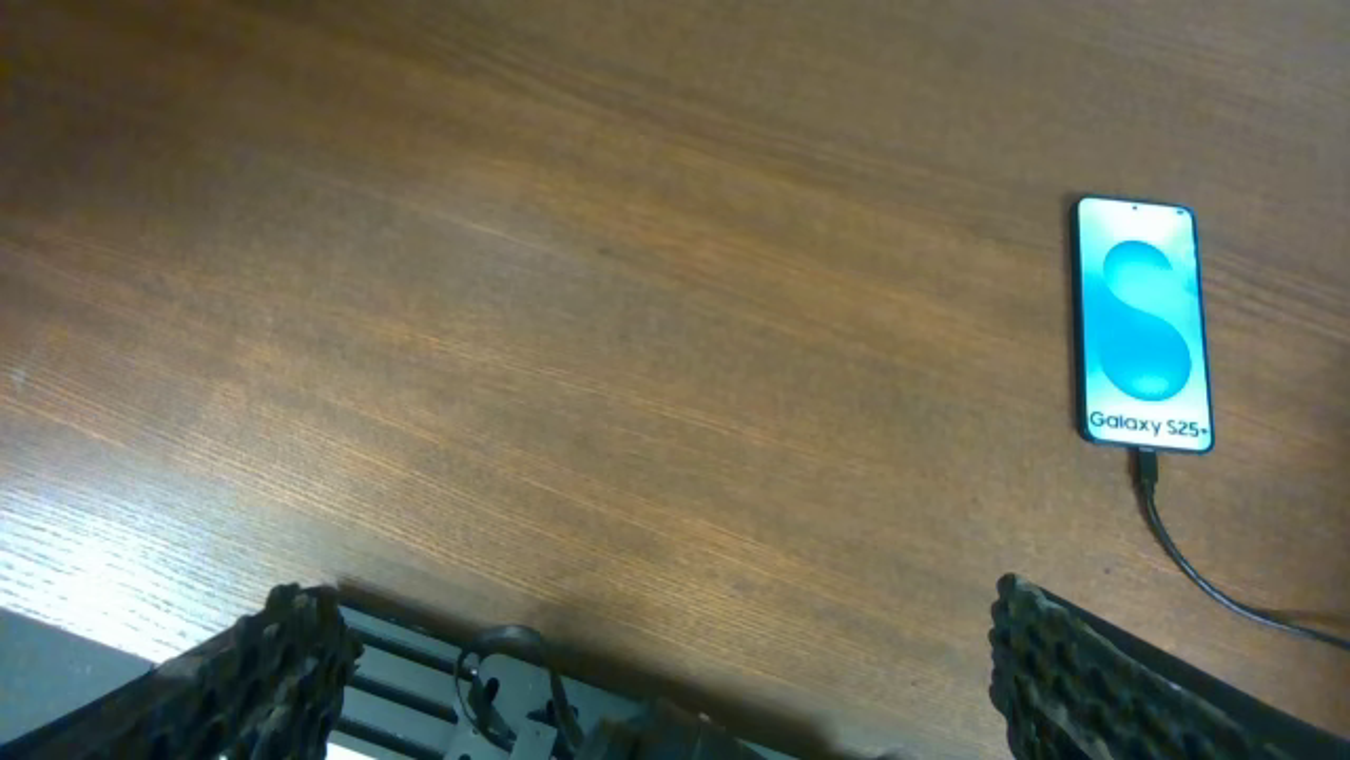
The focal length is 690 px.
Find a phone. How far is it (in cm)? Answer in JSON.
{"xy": [1146, 410], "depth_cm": 39.6}
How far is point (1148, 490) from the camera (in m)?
0.391
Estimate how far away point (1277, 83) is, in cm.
46.5
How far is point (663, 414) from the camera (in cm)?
39.1
